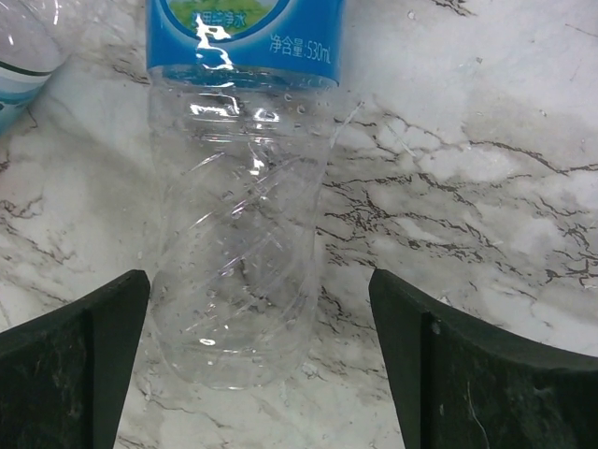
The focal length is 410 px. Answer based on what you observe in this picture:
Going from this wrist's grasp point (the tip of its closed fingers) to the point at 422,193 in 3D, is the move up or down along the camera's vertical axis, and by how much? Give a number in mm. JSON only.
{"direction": "up", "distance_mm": 32}

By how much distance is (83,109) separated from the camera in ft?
0.596

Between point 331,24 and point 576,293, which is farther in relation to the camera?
point 576,293

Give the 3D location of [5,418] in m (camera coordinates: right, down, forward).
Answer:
(-0.051, 0.034, 0.066)

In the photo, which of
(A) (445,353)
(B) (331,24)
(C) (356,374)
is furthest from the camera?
(C) (356,374)

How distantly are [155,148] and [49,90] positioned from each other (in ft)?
0.201

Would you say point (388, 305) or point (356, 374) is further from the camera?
point (356, 374)

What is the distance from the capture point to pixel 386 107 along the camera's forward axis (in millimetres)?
162

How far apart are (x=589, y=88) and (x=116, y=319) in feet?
0.585

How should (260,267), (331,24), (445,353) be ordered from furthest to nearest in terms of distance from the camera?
(260,267) → (331,24) → (445,353)

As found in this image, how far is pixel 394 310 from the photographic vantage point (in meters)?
0.122

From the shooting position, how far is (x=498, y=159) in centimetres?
16.0

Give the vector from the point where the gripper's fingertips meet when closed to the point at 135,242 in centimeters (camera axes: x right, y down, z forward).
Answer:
(-6.5, -1.0, 4.5)

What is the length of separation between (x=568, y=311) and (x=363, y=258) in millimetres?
85

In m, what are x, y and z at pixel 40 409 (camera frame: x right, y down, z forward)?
(-0.051, 0.037, 0.077)

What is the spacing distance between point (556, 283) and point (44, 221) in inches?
9.35

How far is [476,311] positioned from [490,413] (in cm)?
11.3

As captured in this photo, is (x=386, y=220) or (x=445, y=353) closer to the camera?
(x=445, y=353)

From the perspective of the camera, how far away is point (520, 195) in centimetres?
16.2

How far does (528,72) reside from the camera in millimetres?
152

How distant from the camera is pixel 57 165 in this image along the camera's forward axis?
0.625 feet

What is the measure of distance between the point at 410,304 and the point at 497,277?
0.266ft

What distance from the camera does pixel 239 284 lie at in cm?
16.8

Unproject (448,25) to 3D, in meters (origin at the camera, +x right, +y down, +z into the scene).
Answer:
(0.055, -0.073, 0.152)

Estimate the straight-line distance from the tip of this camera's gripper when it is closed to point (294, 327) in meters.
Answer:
0.046

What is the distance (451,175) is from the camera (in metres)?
0.164

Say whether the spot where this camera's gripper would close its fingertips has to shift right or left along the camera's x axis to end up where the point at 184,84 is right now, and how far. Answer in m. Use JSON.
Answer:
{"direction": "left", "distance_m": 0.020}
